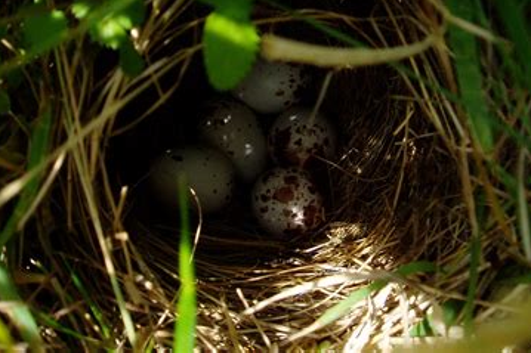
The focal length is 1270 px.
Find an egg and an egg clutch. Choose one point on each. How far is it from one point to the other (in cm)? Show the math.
Egg: pixel (195, 175), depth ≈ 32.5 cm
Egg clutch: pixel (255, 152), depth ≈ 34.9 cm
Difference across the image ≈ 1.5 cm
Depth difference = 34.9 - 32.5 = 2.4 cm
Distance = sqrt(difference across the image^2 + depth difference^2) = sqrt(1.5^2 + 2.4^2) = 2.8 cm
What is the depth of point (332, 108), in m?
0.355
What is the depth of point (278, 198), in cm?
33.0
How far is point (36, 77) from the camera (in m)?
0.265
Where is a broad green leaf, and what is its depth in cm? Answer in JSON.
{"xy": [466, 42], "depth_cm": 25.0}
